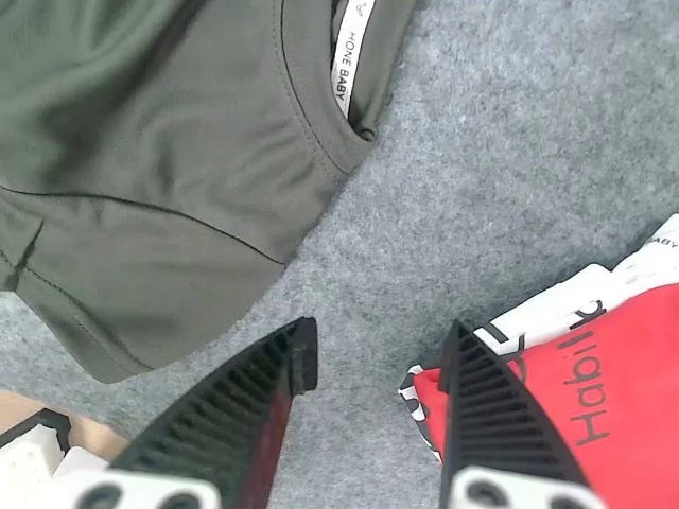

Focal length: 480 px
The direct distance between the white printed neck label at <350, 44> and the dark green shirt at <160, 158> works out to 9.5 cm.
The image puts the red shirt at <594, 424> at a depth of 22.2 cm.
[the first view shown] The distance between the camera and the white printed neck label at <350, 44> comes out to 19.7 cm.
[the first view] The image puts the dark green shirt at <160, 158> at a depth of 21.3 cm.
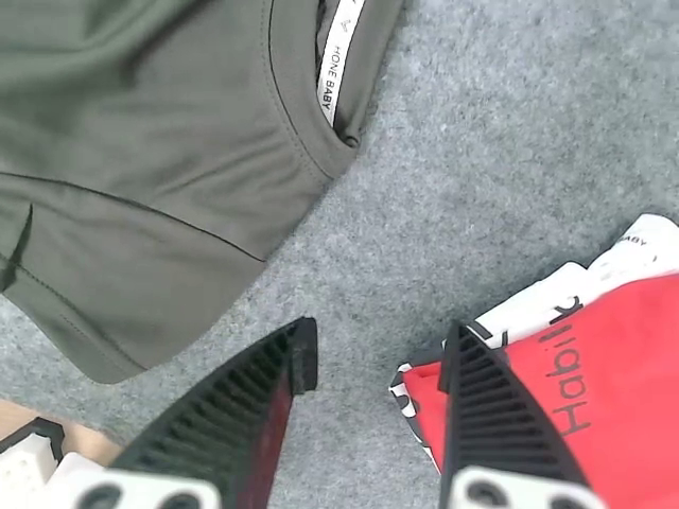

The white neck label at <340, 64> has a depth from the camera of 21.1 cm.
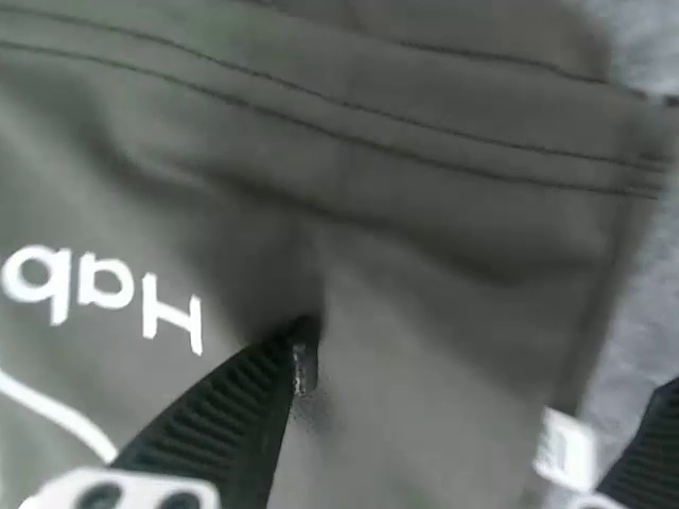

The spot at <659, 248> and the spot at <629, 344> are 3.0 cm apart.
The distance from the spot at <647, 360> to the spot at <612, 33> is 9.1 cm.
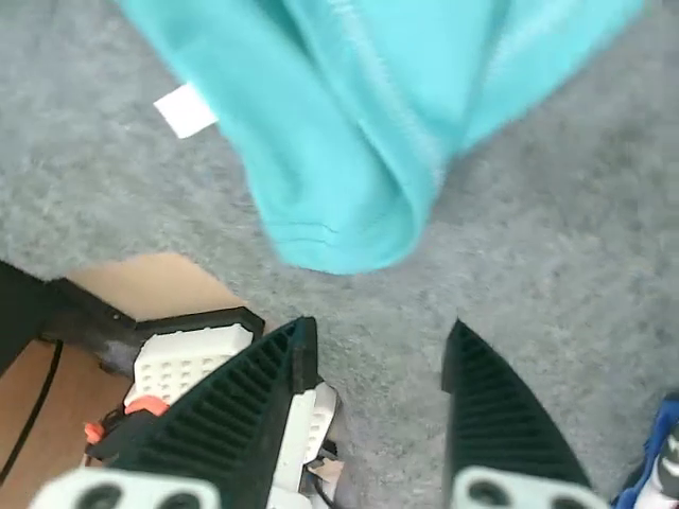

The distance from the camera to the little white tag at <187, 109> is 16.9 cm.
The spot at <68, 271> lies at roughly 21.8 cm from the camera.
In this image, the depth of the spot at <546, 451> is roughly 8.3 cm.
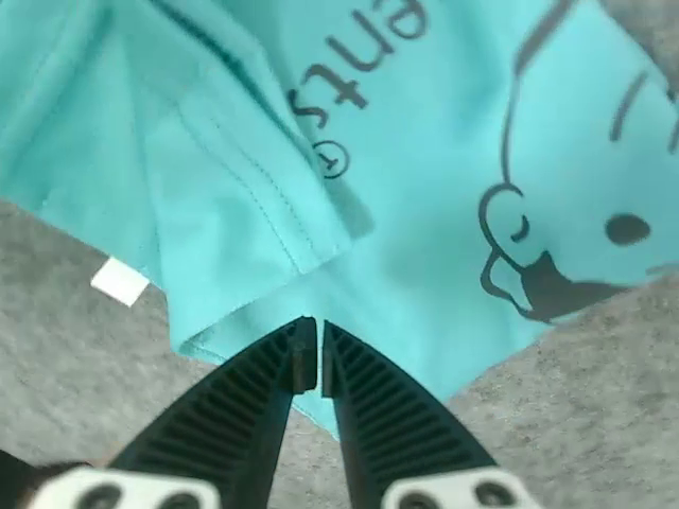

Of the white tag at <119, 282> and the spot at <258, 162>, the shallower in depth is the spot at <258, 162>.
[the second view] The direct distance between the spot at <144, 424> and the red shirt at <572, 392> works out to 22.1 cm.
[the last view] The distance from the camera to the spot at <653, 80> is 14.0 cm.
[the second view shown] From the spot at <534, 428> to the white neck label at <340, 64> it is 17.1 cm.
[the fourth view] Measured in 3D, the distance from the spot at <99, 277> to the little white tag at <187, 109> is 10.0 cm.
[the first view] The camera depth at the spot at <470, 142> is 22.3 cm.
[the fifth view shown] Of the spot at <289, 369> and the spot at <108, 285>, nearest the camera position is the spot at <289, 369>.
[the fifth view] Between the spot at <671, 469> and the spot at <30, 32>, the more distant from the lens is the spot at <671, 469>.
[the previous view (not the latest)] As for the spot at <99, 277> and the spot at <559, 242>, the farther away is the spot at <99, 277>.
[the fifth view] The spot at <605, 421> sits 22.0 cm from the camera.
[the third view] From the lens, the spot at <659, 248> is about 12.6 cm away.
